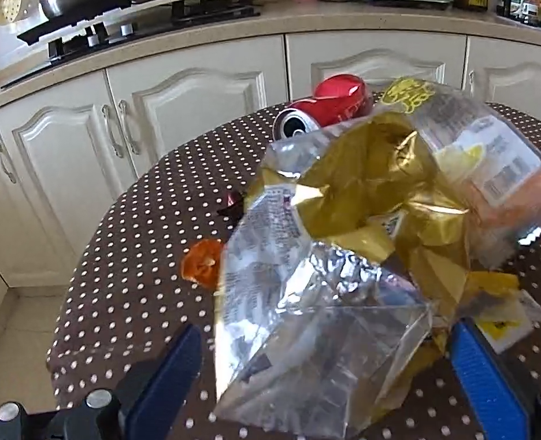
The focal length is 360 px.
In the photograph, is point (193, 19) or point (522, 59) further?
point (193, 19)

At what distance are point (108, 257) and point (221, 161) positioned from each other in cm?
14.3

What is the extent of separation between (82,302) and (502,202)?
0.856 ft

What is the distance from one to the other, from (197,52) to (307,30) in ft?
0.73

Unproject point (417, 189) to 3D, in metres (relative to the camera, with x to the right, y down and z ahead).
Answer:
(0.055, -0.012, 0.127)

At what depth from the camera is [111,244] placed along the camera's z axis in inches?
10.51

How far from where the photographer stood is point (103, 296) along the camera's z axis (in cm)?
22.1

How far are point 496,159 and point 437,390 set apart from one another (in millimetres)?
117

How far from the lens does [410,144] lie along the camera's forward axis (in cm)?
13.1

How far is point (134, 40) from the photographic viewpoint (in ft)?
2.21

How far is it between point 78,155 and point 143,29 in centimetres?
34.7

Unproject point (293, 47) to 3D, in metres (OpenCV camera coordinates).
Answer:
(0.036, -0.344, 0.655)

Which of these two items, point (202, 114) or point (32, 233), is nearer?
point (202, 114)

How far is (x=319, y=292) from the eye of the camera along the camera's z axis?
105mm

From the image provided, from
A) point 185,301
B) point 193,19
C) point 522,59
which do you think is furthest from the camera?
point 193,19

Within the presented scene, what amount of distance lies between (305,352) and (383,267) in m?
0.04

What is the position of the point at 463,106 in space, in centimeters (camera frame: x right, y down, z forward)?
(10.9, -6.7, 17.6)

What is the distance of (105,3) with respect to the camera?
2.689 ft

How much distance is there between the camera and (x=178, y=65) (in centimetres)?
67.9

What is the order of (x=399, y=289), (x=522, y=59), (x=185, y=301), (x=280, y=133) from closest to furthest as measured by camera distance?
(x=399, y=289) → (x=185, y=301) → (x=280, y=133) → (x=522, y=59)

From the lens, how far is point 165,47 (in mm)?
646

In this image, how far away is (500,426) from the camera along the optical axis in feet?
0.22

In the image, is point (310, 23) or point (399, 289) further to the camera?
point (310, 23)
